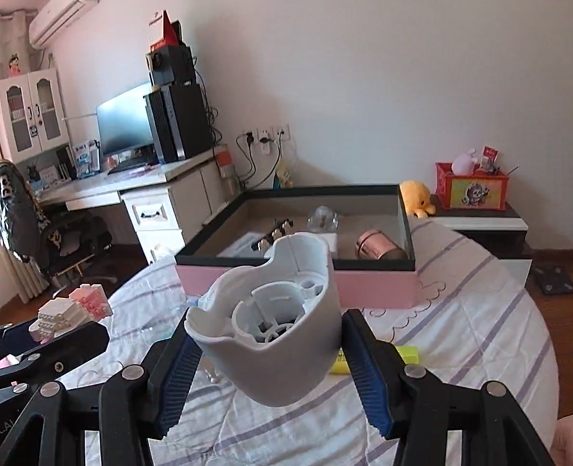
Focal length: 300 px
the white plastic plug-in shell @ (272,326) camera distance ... 11 centimeters
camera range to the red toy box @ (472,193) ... 113 centimeters
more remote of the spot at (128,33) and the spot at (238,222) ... the spot at (128,33)
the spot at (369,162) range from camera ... 142 centimeters
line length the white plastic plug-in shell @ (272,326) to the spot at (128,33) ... 211 centimeters
